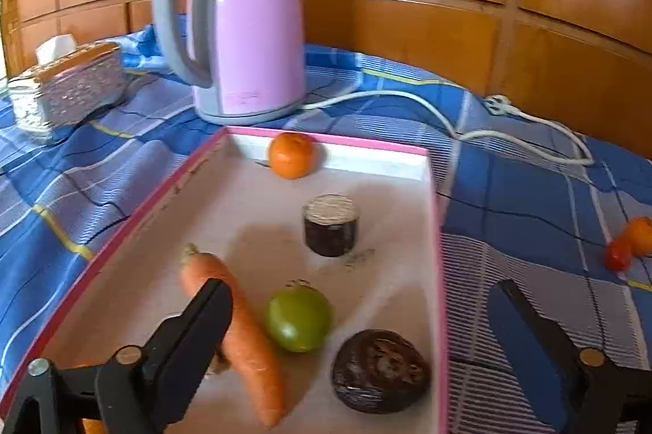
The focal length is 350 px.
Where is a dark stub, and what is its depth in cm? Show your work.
Pixel: (331, 224)
Edges: (330, 194), (330, 257)
Size in pixels = 257 − 194 = 63 px
Actual size ≈ 4.1 cm
Depth = focal length × actual size ÷ size in pixels = 350 × 4.1 ÷ 63 = 22.8 cm
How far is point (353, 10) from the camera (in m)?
0.50
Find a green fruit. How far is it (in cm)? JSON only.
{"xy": [298, 318], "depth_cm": 15.1}
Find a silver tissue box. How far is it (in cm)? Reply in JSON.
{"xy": [66, 90], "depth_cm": 33.6}
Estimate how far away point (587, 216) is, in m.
0.30
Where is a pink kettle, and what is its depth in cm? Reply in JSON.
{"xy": [242, 13], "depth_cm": 31.8}
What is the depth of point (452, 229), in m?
0.27
